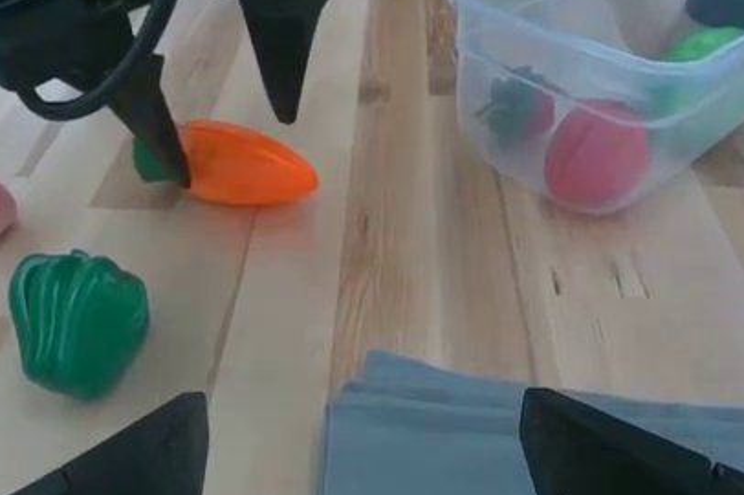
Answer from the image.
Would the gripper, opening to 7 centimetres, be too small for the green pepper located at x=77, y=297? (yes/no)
no
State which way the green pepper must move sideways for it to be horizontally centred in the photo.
right
